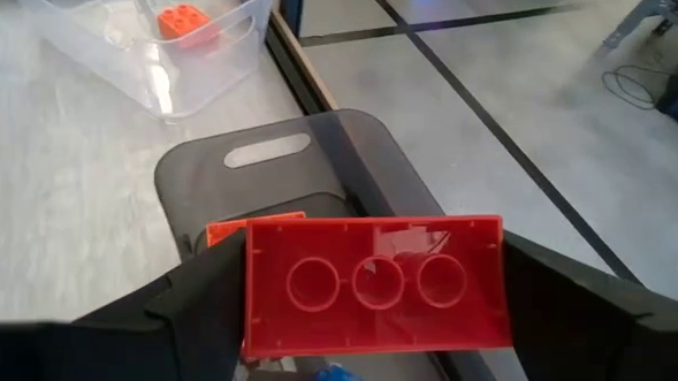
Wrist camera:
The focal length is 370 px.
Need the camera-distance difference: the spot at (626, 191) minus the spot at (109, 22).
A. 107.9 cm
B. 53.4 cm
A.
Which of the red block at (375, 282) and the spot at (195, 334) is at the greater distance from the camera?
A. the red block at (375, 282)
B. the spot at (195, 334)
A.
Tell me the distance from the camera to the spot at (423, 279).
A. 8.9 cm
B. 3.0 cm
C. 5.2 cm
A.
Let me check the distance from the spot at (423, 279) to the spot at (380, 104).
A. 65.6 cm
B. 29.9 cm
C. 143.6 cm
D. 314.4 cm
C.
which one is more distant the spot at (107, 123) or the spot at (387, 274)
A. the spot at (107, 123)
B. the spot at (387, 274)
A.
